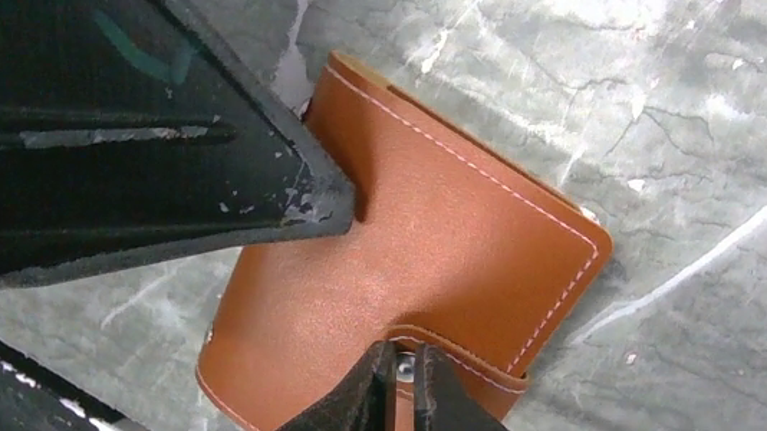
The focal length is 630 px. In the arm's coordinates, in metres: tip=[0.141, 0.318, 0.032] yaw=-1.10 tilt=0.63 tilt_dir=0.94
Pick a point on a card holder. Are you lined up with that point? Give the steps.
Card holder: at (467, 259)
Spot straight below the gripper: (437, 324)
Offset right in the picture ≈ 0.012 m
Offset up in the picture ≈ 0.023 m
Picture right, in the arm's axes = (cos(yaw), sin(yaw)) = (cos(-1.10), sin(-1.10)) = (0.454, -0.891)
Picture up, in the arm's axes = (-sin(yaw), cos(yaw)) = (0.891, 0.454)
Move = offset right × picture right + offset up × picture up = 0.012 × (0.454, -0.891) + 0.023 × (0.891, 0.454) = (0.026, 0.000) m
Goal = tip + move = (0.141, 0.318) + (0.026, 0.000) = (0.167, 0.318) m
Length of the move = √(0.026² + 0.000²) = 0.026 m
Lined up (within 0.02 m)? 0.026 ≥ 0.02, so no
